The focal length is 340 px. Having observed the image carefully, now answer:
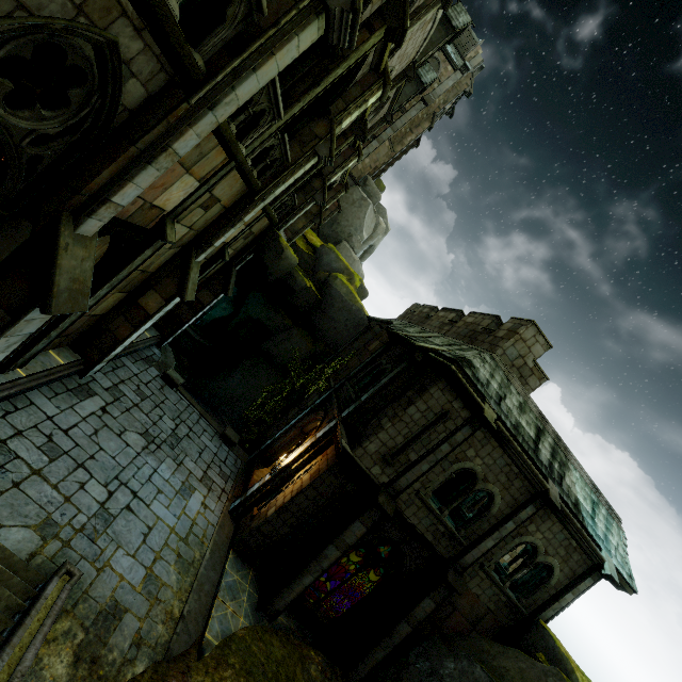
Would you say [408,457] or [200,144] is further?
[408,457]

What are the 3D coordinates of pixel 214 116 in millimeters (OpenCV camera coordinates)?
(-2100, -3731, 5672)

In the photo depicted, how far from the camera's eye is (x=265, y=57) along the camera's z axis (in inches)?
214

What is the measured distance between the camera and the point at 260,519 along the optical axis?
464 inches

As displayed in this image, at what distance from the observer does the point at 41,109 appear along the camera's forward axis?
4.29 m

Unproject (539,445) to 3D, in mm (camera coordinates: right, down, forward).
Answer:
(7139, 3771, 12250)

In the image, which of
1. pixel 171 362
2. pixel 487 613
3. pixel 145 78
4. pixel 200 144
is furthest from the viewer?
pixel 171 362

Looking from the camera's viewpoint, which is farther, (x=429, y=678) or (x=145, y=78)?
(x=429, y=678)

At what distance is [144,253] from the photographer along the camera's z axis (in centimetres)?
860

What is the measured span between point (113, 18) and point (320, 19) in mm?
3195

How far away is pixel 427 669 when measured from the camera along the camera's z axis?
10.8m

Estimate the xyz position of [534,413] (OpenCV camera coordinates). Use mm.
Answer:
(7139, 2694, 12586)

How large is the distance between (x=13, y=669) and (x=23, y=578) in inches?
94.5

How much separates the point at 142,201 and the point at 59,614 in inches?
336

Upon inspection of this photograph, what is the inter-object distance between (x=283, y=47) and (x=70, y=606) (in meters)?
11.3

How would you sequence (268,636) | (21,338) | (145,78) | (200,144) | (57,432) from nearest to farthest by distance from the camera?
(145,78) → (21,338) → (200,144) → (57,432) → (268,636)

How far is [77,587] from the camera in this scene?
7352mm

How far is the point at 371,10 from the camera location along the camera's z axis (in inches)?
319

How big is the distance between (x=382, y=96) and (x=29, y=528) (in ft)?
50.4

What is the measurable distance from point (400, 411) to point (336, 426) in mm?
2949

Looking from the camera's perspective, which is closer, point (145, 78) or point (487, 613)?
point (145, 78)

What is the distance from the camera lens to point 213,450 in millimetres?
15289

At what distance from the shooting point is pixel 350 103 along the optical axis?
11.0m
